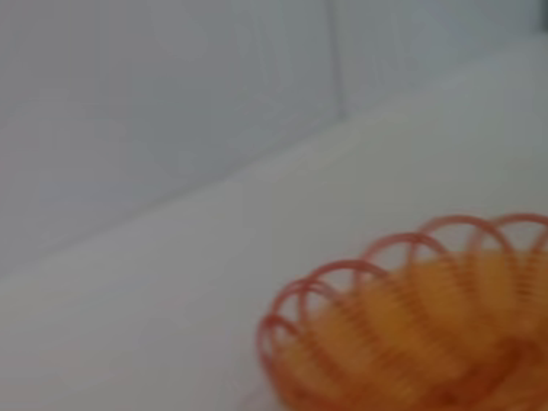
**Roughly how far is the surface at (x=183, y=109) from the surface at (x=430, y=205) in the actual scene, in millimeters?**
~181 mm.

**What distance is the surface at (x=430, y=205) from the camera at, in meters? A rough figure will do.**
~0.56 m.

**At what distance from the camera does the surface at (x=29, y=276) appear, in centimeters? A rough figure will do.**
~53 cm.

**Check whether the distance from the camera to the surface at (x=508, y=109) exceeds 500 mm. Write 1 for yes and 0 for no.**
1

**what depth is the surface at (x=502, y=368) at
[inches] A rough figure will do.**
~15 in.

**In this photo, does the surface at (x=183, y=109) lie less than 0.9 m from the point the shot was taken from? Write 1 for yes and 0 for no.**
1

